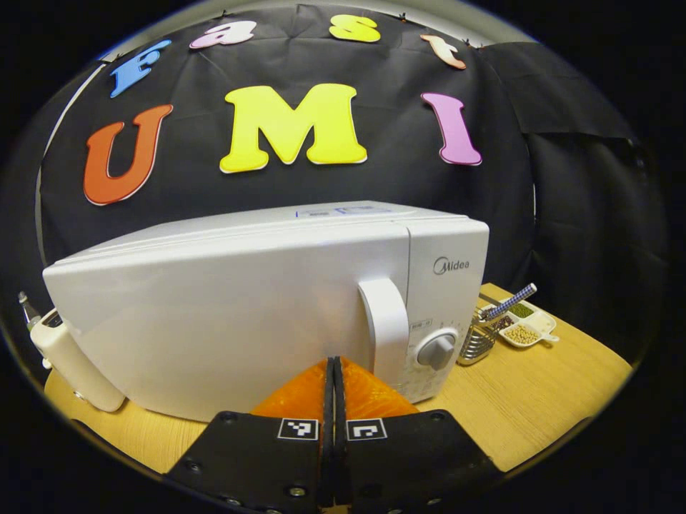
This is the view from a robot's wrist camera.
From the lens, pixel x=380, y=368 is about 11.9 centimeters away.
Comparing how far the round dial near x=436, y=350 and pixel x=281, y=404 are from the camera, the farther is the round dial near x=436, y=350.
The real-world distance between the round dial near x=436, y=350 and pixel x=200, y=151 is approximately 57.1 centimeters.
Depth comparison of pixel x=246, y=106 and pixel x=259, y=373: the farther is pixel x=246, y=106.
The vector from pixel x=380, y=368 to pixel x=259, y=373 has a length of 8.2 centimeters.
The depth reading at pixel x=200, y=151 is 38.4 centimeters.
